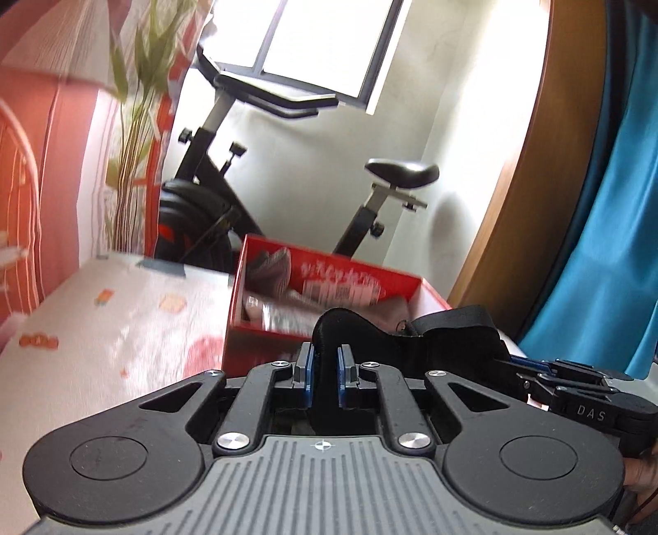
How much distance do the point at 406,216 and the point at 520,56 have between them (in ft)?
2.677

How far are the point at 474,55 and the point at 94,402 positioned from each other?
4.785ft

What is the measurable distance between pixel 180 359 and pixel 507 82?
110.0cm

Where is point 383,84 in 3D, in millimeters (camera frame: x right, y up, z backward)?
(243, 792, -1065)

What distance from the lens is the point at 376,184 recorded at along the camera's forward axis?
0.962 m

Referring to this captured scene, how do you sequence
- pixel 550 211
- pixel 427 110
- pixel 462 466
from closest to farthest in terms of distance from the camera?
pixel 462 466, pixel 550 211, pixel 427 110

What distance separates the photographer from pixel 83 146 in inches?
13.08

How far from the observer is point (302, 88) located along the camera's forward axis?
3.706ft

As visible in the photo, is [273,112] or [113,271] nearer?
[113,271]

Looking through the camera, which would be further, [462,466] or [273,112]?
[273,112]

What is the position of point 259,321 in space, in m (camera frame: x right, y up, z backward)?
(-0.076, -0.051, -0.355)

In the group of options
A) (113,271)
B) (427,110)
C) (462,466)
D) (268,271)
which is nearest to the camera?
(462,466)

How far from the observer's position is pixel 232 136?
107.9 cm

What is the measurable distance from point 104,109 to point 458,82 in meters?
1.224

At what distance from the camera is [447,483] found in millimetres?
45

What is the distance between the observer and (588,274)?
0.473 metres

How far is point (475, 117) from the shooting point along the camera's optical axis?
862 millimetres

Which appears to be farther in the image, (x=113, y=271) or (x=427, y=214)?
(x=427, y=214)

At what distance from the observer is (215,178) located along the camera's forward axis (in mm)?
879

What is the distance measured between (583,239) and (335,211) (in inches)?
37.44

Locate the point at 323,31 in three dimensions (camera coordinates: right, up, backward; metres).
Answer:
(-0.005, 1.102, -1.053)

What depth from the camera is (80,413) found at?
0.215m

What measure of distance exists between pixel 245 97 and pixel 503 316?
104.1cm
